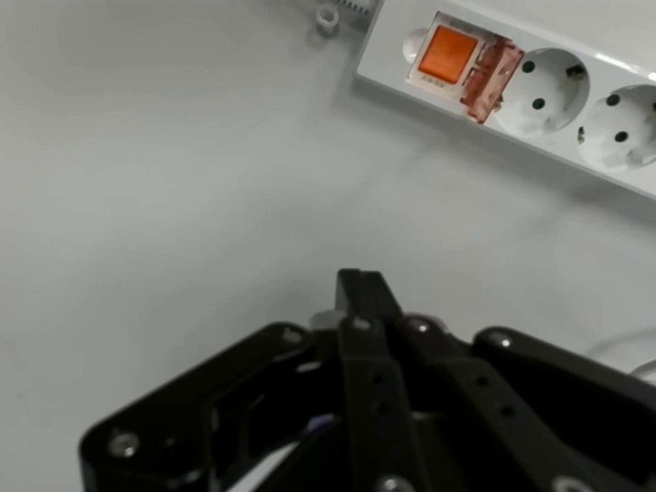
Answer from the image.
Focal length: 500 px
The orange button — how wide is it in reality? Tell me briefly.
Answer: I'd say 0.021m.
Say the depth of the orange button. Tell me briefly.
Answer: That's 0.238m.
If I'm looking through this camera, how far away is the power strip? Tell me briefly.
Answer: Roughly 0.231m from the viewpoint.
